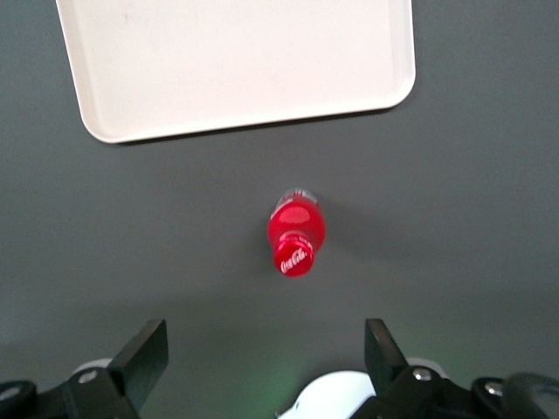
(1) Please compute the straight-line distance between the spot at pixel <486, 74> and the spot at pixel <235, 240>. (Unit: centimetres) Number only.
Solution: 34.3
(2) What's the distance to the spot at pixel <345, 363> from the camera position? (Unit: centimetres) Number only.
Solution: 43.7
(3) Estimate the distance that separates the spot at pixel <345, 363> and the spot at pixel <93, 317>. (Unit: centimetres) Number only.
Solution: 33.7
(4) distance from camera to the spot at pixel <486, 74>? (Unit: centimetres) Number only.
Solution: 36.8
